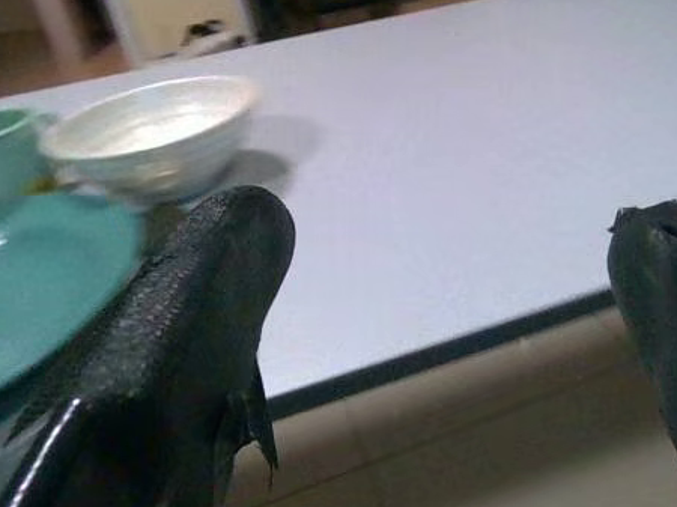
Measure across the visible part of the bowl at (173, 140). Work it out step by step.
Real size: about 12.9 cm
Opposite edges: (55, 164), (246, 126)
Apparent size = sqrt((246 - 55)^2 + (164 - 126)^2) = 195 px
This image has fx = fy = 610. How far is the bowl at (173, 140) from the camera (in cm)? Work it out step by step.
Distance = focal length * real size / apparent size = 610 * 12.9 / 195 = 40.4 cm
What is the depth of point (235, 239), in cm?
8.1
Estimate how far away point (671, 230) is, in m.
0.08
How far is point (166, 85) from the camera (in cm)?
53.6
